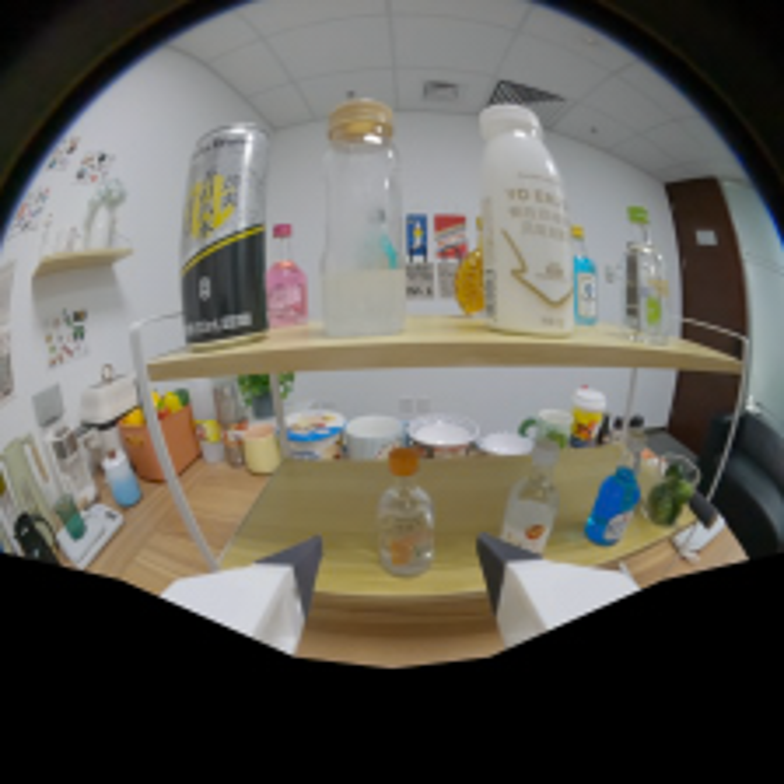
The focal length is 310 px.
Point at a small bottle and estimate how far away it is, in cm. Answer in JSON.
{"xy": [404, 519], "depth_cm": 18.0}
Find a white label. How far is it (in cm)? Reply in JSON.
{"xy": [530, 523], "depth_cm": 17.7}
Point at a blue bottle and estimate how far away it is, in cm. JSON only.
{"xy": [617, 495], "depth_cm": 17.8}
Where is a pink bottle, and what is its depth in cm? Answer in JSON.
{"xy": [288, 285], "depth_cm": 24.3}
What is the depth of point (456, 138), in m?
1.50
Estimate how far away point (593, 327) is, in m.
0.22
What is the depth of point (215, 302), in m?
0.14
